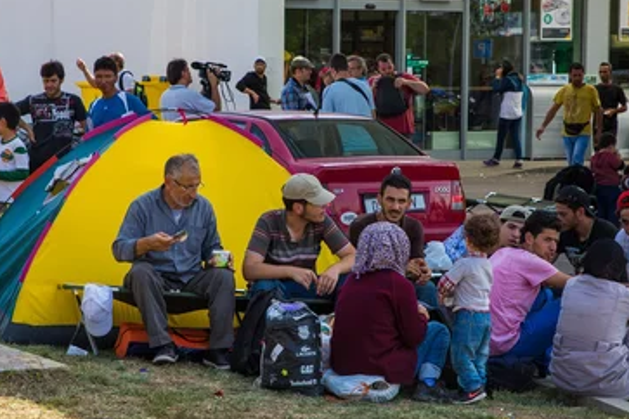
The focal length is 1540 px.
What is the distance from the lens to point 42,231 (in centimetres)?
1009

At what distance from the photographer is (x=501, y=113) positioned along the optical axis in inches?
964

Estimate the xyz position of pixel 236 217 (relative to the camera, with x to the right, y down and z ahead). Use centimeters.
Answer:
(-56, 6, 1102)

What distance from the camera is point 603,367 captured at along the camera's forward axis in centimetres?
839

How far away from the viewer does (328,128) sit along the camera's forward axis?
12.8 metres

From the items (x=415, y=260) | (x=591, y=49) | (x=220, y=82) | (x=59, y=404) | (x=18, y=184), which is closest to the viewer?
(x=59, y=404)

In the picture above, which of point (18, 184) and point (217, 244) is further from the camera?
point (18, 184)

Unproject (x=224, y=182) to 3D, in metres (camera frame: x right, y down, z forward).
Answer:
(-0.65, -0.19, 11.19)

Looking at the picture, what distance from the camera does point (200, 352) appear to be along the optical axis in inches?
374

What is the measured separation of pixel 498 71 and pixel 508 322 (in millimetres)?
15974

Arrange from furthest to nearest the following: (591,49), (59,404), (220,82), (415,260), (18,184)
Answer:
1. (591,49)
2. (220,82)
3. (18,184)
4. (415,260)
5. (59,404)

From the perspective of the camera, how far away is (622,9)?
26.1 metres

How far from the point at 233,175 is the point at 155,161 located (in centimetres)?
67

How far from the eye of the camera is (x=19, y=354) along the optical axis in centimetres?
903

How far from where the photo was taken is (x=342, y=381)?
27.8ft

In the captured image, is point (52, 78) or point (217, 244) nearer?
point (217, 244)

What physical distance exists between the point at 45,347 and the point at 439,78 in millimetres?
15842

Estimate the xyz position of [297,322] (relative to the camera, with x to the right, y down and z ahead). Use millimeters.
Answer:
(-96, 630, 8573)

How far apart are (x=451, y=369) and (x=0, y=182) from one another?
4550mm

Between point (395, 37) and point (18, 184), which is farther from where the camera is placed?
point (395, 37)

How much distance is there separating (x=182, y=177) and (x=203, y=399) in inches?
67.9

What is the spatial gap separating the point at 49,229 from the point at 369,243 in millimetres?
2570

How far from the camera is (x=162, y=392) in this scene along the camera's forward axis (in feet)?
27.4
